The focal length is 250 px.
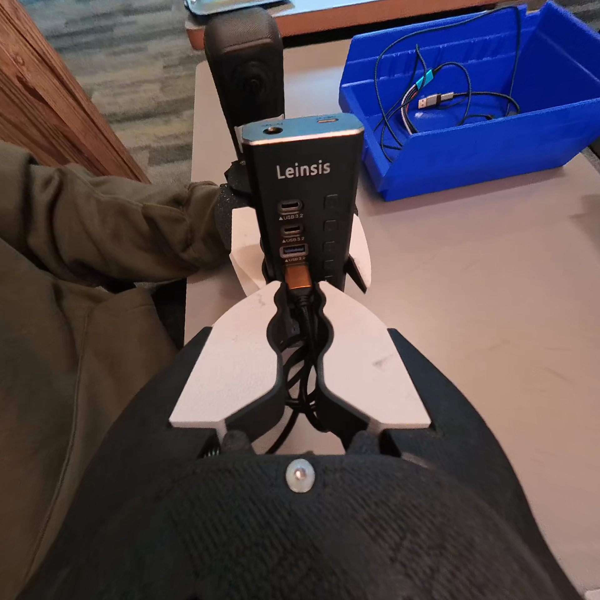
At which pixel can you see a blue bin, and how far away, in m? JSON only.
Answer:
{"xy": [487, 162], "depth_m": 0.317}

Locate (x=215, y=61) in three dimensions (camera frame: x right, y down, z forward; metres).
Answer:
(-0.048, -0.136, 0.143)

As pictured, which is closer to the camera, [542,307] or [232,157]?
[542,307]

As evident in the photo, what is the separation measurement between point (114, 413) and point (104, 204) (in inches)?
8.75

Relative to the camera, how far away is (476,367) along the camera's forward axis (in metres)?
0.261

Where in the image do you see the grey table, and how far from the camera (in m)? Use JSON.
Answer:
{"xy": [471, 292], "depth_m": 0.295}

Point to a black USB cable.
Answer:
(305, 327)

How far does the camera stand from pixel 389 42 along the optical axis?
0.350 meters

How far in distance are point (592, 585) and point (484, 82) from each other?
2.026ft

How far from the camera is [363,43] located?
13.57 inches

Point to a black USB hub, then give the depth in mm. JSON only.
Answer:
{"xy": [302, 182], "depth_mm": 109}

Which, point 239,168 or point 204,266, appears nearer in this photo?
point 239,168

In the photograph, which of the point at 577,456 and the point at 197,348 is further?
the point at 577,456

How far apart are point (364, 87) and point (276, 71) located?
0.316 meters

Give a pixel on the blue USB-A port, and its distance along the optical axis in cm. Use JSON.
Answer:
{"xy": [293, 250], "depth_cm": 13.5}

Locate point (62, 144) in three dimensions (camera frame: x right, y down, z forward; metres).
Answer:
(-0.565, -0.371, 0.599)

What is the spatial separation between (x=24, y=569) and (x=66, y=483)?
4.9 cm

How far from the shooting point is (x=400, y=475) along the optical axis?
0.050 meters

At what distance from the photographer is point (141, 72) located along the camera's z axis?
6.231ft

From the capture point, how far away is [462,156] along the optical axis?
0.973 feet

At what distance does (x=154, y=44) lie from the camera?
2.061 m

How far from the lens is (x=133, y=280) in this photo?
330mm
